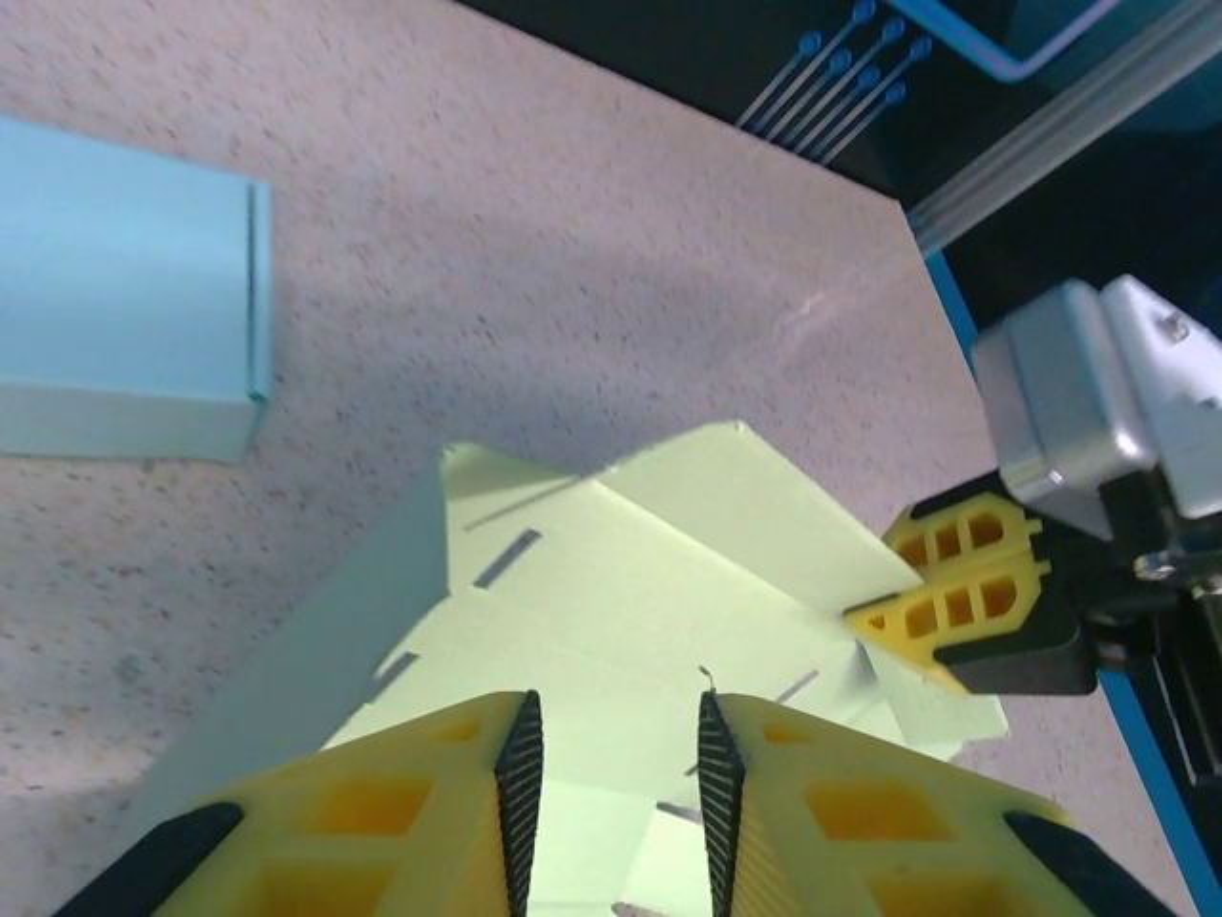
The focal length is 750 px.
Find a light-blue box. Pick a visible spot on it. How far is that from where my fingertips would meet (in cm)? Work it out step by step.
Where the fingertips would meet: at (620, 730), depth ≈ 9.3 cm
Light-blue box: at (138, 277), depth ≈ 24.9 cm
Forward = object depth - fingertip depth = 24.9 - 9.3 = 15.6 cm
Right of the fingertips ≈ -16.1 cm
Down from the fingertips ≈ -9.5 cm
Distance = √(forward² + right² + down²) = √(15.6² + (-16.1)² + (-9.5)²) = 24.3 cm
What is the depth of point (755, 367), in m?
0.498
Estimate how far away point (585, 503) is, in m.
0.166
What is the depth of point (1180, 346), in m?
0.140
